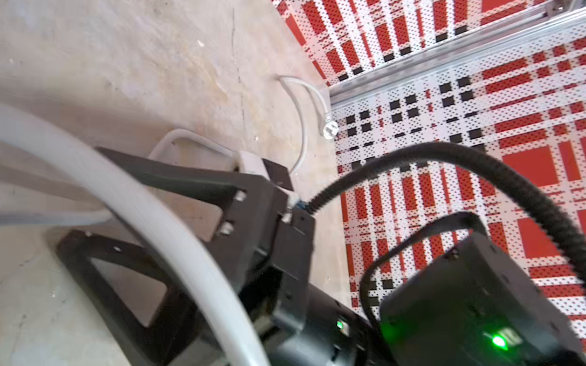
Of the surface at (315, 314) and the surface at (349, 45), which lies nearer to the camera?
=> The surface at (315, 314).
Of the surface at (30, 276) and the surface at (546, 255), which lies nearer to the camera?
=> The surface at (30, 276).
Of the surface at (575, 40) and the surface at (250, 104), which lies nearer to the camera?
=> The surface at (250, 104).
